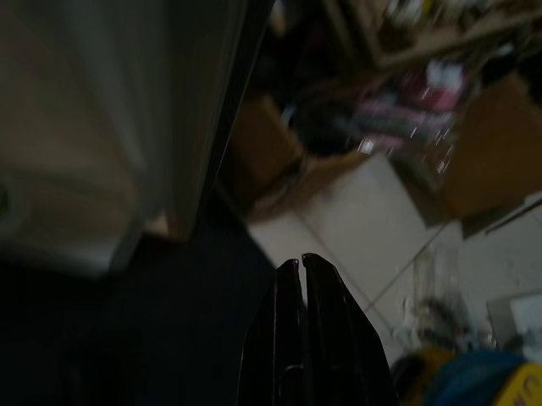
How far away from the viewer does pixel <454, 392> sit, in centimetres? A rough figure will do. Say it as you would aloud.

fifty-five centimetres

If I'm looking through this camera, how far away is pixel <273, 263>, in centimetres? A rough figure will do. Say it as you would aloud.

seventy-two centimetres

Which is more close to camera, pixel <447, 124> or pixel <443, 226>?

pixel <447, 124>

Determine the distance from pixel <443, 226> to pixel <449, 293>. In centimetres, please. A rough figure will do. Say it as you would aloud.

seventeen centimetres

